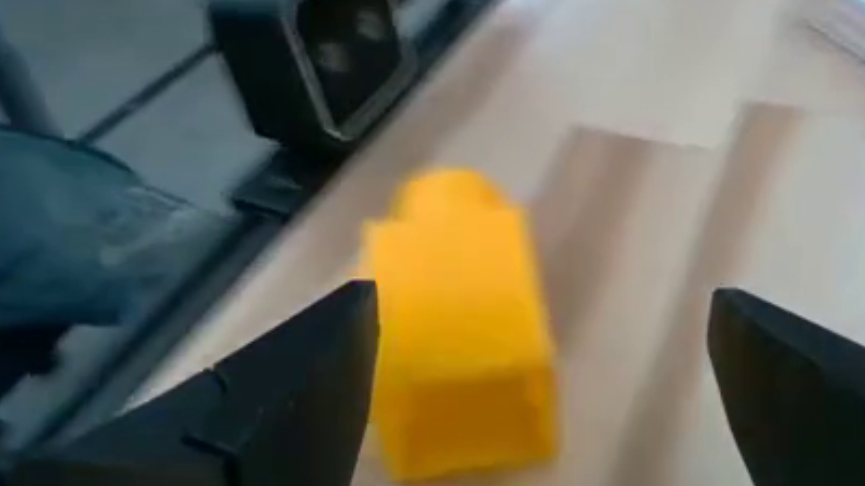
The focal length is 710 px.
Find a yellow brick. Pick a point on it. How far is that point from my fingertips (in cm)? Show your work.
Where the fingertips would meet: at (548, 311), depth ≈ 10.9 cm
Yellow brick: at (462, 327), depth ≈ 11.8 cm
Ahead = object depth - fingertip depth = 11.8 - 10.9 = 0.9 cm
Right of the fingertips ≈ -1.3 cm
Down from the fingertips ≈ 0.4 cm
Total distance = sqrt(ahead^2 + right^2 + down^2) = sqrt(0.9^2 + (-1.3)^2 + 0.4^2) = 1.6 cm
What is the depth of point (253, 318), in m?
0.163
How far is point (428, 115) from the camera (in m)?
0.215
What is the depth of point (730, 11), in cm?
23.8
